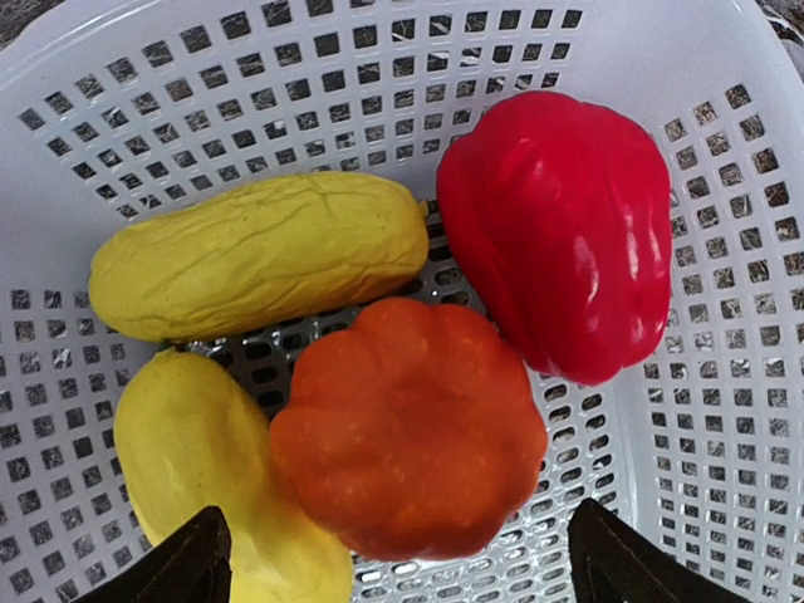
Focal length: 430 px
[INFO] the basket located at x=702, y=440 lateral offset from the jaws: 11.5 centimeters to the right
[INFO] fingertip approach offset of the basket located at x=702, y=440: 3.4 centimeters
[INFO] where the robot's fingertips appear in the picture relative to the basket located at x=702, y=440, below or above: below
